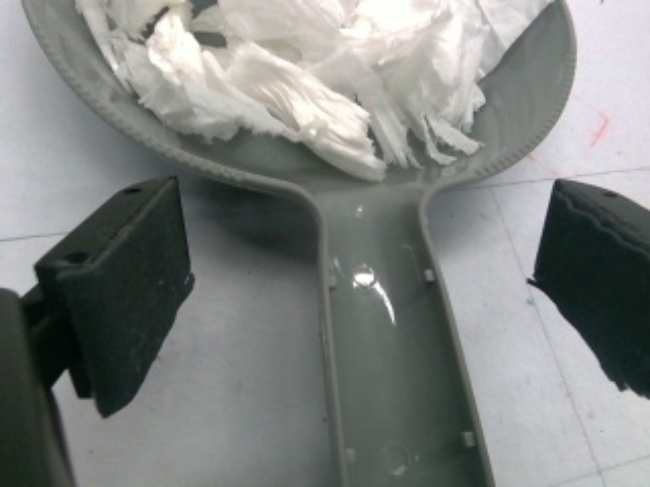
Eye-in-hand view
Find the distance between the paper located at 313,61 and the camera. It's roughly 0.141 m from the lens.
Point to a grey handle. 384,335
